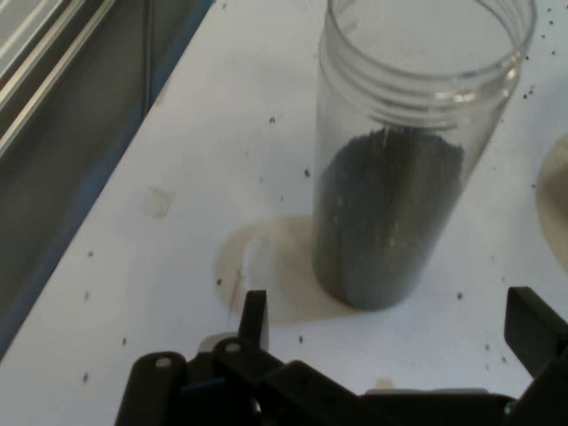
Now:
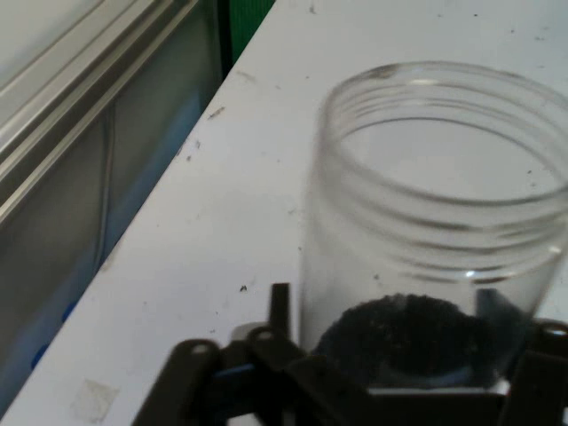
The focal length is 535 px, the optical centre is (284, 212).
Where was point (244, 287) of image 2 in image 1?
[272, 119]
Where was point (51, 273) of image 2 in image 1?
[106, 124]
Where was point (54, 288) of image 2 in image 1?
[110, 138]
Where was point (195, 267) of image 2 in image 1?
[231, 103]
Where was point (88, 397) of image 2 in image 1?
[152, 198]
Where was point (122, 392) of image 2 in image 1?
[178, 196]
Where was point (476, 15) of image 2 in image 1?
out of view
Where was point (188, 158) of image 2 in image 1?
[224, 5]
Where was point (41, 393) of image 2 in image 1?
[116, 195]
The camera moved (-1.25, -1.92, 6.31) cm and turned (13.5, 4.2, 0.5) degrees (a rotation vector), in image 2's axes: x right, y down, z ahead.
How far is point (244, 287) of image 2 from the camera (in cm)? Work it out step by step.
In image 1: (272, 119)
Lens distortion: small
Without the rotation = (272, 119) rotated by (-13.5, -4.2, -0.5) degrees = (233, 246)
Disparity in y = 246 - 287 = -41 px
Pixels from centre = 246 - 212 = 34 px
Depth = (focal length * move down - pixels from centre * move ahead) / disparity = (535 * (-1.92) - 34 * 6.31) / (-41) = (-1027.2 - 214.54) / (-41) = -1241.74 / (-41) = 30.3 cm
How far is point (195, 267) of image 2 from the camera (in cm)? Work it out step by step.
In image 1: (231, 103)
Lens distortion: small
Without the rotation = (231, 103) rotated by (-13.5, -4.2, -0.5) degrees = (192, 231)
Disparity in y = 231 - 267 = -36 px
Pixels from centre = 231 - 212 = 19 px
Depth = (focal length * move down - pixels from centre * move ahead) / disparity = (535 * (-1.92) - 19 * 6.31) / (-36) = (-1027.2 - 119.89) / (-36) = -1147.09 / (-36) = 31.9 cm
